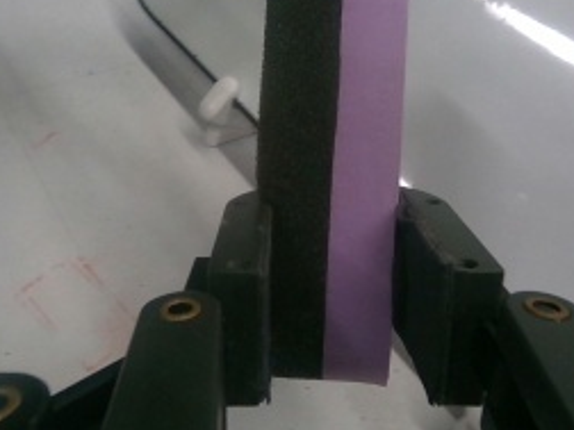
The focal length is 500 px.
For this image, determine the depth of the spot at <14, 73>. (in centimeters) Digits only.
26.2

Work out how far the spot at <258, 290> is from the spot at <14, 73>. (in centimeters) Digits only.
25.0

What's the distance to the spot at <509, 392> from the camera position in centimeters? Digits only.
7.1

Distance of the spot at <285, 276> from the lens in centimeters? Digits only.
10.1

Could you estimate how far the spot at <258, 290> is from the camera in centimeters? Digits only.
7.6

Taking depth into account, what's the distance between the spot at <509, 392> and the spot at <285, 276> in centimeters? Digits only.
4.6

Who is nearer to the camera, the spot at <436, 306> or the spot at <438, 169>?
spot at <436, 306>

What's the spatial distance between the spot at <436, 306> and the spot at <449, 326> in centimeters? Digits only.
0.4

